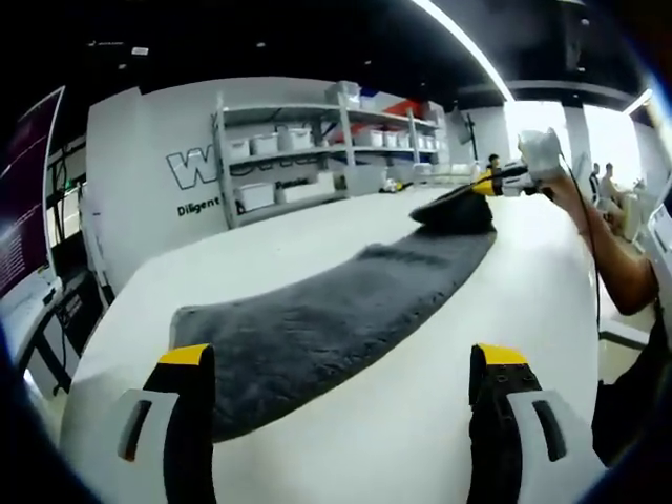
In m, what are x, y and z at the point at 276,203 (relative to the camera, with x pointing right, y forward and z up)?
(-0.747, 2.486, 0.568)

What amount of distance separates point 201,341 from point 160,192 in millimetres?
2593

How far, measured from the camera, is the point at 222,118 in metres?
1.612

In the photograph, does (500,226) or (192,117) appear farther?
(192,117)

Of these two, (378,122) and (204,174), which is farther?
(378,122)

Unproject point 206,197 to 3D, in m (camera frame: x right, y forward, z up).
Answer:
(-1.567, 2.210, 0.630)

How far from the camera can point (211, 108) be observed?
1.982m

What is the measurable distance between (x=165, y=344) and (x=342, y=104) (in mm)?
2926

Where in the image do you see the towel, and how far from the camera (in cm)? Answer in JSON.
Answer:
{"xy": [326, 326], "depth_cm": 21.4}

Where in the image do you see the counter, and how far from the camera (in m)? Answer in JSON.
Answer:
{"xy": [420, 421], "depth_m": 0.107}

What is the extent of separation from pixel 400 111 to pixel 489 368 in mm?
5018

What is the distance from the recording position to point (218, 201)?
7.587ft

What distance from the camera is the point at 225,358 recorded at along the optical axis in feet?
0.560

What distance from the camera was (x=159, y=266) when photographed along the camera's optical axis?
58.8cm

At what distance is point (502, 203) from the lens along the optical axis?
0.717 metres

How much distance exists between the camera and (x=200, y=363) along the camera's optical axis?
0.255 feet

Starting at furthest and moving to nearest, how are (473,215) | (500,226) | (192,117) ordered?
1. (192,117)
2. (500,226)
3. (473,215)

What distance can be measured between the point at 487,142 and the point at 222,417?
6306mm

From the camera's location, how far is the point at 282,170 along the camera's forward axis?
2.749 meters
